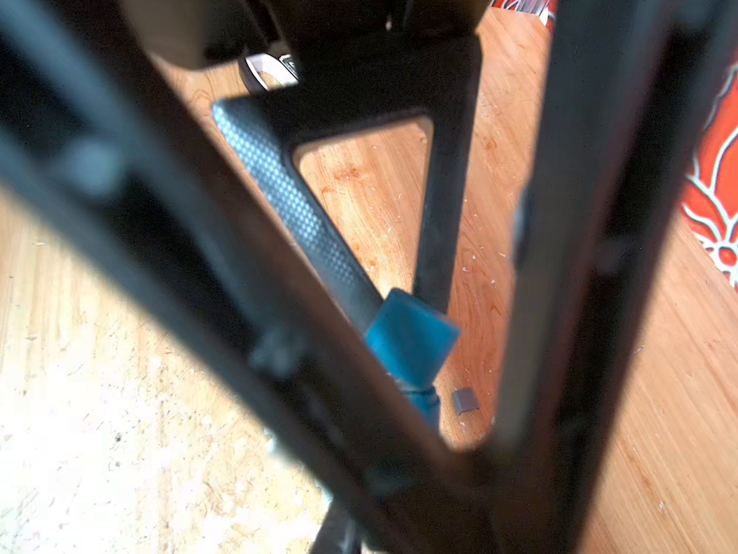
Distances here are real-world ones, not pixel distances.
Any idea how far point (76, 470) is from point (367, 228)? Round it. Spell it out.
nine inches

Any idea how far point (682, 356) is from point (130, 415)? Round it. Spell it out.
eighteen inches

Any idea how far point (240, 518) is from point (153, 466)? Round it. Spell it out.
two inches

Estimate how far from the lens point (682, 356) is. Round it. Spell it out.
thirteen inches

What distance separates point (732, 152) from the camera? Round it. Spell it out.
sixteen inches

